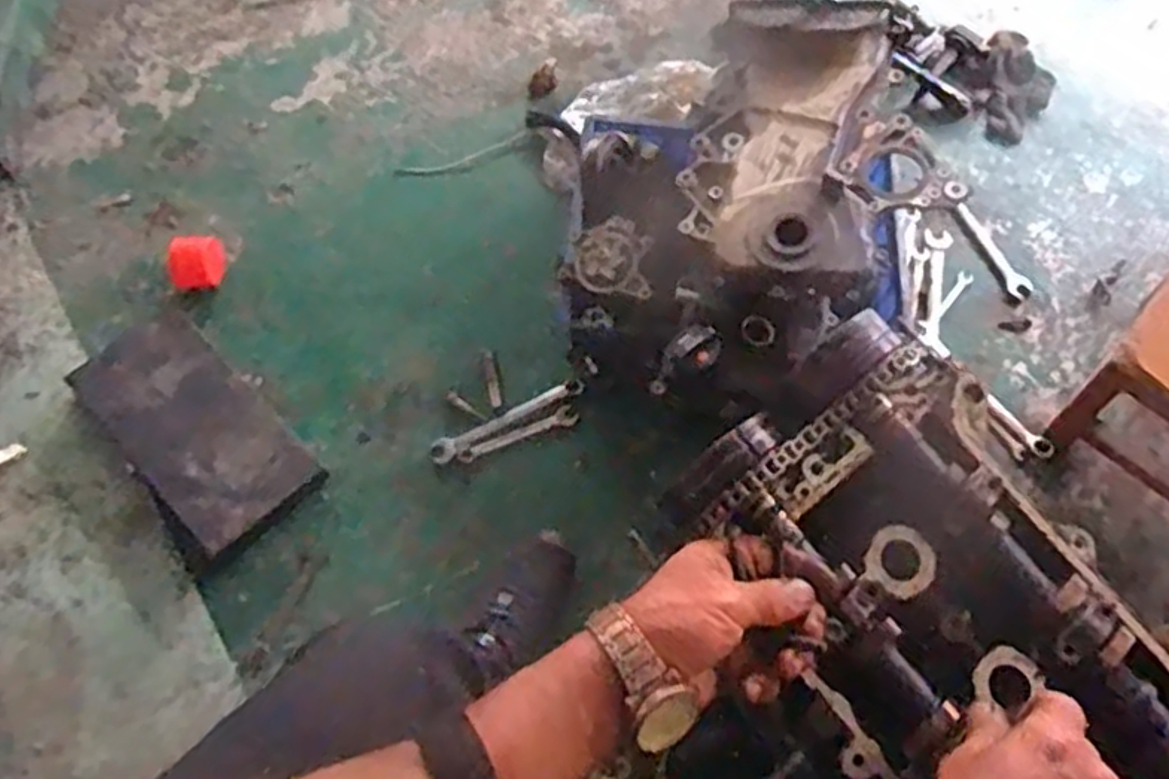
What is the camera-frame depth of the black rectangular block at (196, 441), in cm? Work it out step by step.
Edges: (122, 332), (267, 528)
Actual span across the line of sight: about 29.6 cm
Apparent span = sqrt((267 - 122)^2 + (528 - 332)^2) = 244 px
Focal length: about 920 px
Distance from the camera = focal length * actual span / apparent span = 920 * 29.6 / 244 = 111.6 cm
